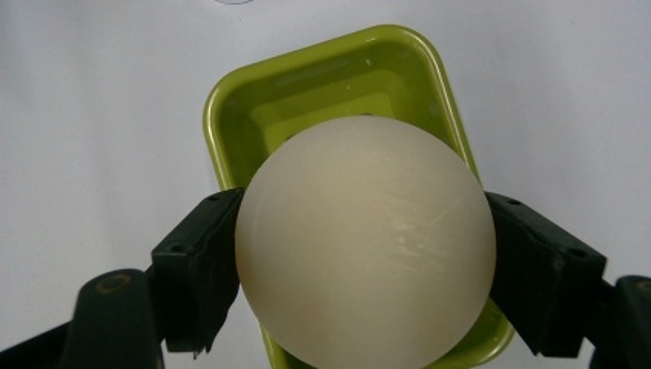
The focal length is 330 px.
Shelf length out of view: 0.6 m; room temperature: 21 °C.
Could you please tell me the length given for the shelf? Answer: 0.6 m
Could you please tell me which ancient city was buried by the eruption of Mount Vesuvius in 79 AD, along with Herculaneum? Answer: Pompeii
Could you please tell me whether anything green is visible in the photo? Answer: Yes, there is
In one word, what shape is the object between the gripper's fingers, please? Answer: Round
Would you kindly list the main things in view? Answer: Cream rounded object, green tray, black gripper fingers, white surface
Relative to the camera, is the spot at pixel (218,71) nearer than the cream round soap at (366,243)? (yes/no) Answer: No
